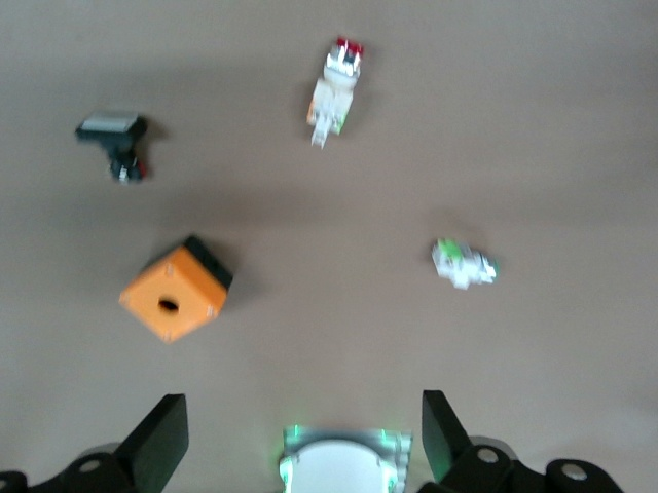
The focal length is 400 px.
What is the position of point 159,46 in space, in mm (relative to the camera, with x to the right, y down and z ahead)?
(-145, -173, 333)

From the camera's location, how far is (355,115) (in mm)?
355

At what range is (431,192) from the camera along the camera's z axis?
1.280 feet

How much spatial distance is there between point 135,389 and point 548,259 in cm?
57.8

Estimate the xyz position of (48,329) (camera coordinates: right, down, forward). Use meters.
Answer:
(-0.375, 0.104, 0.523)

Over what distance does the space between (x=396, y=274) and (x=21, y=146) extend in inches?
15.84

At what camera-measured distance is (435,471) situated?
129 millimetres

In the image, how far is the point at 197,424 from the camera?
24.35 inches

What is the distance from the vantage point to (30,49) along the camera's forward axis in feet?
1.12

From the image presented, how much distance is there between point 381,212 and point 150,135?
9.25 inches

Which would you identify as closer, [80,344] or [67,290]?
[67,290]

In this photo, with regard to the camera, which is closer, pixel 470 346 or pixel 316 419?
pixel 470 346

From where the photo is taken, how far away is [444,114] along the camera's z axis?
350 millimetres

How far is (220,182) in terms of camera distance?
39.7 centimetres

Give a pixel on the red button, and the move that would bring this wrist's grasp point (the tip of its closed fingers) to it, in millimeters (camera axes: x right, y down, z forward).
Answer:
(350,46), offset (24, -219, 140)

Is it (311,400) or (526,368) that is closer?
(526,368)

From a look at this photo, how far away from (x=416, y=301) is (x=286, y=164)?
216mm

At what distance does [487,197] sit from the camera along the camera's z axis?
390 millimetres
